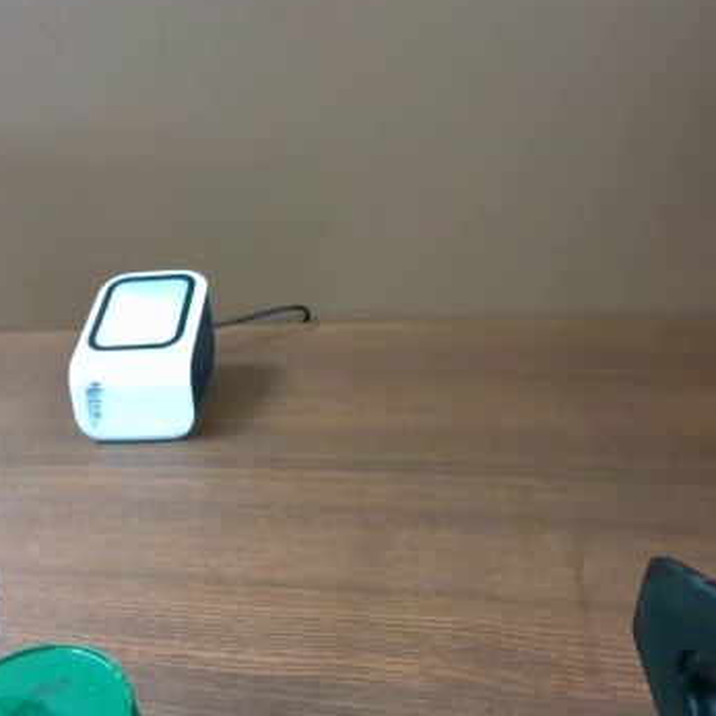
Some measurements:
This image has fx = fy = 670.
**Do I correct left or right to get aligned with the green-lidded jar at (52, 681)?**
left

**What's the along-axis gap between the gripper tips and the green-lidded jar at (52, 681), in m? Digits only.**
0.07

